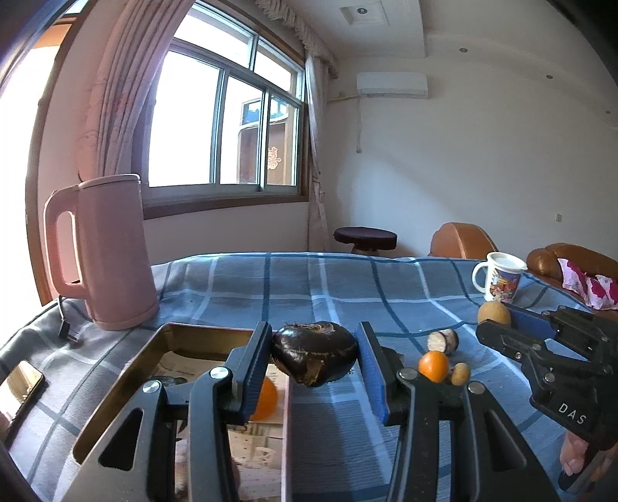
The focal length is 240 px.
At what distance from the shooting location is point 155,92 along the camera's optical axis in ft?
2.429

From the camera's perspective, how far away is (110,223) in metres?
0.243

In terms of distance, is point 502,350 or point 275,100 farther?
point 275,100

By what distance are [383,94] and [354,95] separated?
1.135 feet

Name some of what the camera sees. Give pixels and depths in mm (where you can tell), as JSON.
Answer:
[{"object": "pink kettle", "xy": [102, 251]}, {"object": "cut brown fruit", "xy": [443, 341], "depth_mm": 250}, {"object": "dark brown wrinkled fruit", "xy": [314, 351], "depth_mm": 96}, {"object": "white printed mug", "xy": [500, 276], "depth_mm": 368}, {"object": "small tan fruit", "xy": [460, 373], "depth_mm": 200}, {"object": "open tin box", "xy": [135, 371], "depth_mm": 160}]

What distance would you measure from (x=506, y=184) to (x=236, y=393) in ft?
9.554

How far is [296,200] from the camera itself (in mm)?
2267

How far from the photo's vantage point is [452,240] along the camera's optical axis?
136.1 centimetres

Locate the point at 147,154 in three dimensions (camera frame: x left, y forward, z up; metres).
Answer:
(0.797, 0.858, 0.546)

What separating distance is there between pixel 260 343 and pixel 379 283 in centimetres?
37.5

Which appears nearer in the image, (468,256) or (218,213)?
(468,256)

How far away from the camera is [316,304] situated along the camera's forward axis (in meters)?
0.384

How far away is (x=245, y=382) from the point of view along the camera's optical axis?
0.074 metres

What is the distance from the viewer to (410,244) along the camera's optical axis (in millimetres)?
2470

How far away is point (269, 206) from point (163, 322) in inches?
66.75

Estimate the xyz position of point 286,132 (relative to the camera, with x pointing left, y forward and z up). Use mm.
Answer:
(255, 2122, 1350)

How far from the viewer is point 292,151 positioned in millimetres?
2235

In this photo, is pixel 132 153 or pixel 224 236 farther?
pixel 224 236
